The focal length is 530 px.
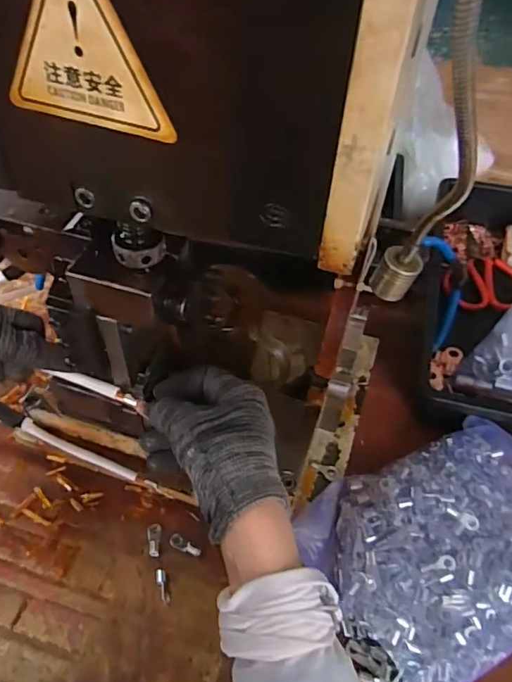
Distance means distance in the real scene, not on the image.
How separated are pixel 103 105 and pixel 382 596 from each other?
1.232 ft

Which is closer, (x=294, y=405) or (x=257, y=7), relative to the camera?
(x=257, y=7)

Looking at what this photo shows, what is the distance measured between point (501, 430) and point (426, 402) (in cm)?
7.0

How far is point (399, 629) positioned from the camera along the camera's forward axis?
1.261 feet

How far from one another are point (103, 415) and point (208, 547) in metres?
0.14

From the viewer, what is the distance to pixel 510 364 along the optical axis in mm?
526

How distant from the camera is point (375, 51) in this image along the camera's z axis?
18.5cm

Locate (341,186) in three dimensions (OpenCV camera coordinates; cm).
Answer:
(3.3, -6.0, 22.0)

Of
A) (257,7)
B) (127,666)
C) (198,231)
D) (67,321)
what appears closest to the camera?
(257,7)

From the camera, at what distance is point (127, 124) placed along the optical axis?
0.754ft

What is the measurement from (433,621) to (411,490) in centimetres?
10.0

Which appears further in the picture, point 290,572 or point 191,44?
point 290,572

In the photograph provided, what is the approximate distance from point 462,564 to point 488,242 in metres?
0.46

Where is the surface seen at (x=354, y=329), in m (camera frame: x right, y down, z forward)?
(0.095, -0.008, 0.531)

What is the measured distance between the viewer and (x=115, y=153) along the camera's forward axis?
24.2 centimetres

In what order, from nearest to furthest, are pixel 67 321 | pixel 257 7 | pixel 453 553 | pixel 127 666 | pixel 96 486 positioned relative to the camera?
pixel 257 7 < pixel 67 321 < pixel 127 666 < pixel 453 553 < pixel 96 486

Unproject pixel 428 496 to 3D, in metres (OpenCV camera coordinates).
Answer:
(0.142, 0.132, 0.441)

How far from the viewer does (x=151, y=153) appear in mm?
236

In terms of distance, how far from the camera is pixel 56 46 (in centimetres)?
21.4

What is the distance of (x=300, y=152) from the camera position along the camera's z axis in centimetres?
21.7

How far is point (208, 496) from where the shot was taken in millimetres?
295

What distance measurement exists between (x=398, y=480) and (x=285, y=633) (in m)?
0.23

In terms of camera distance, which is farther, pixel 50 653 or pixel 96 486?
pixel 96 486
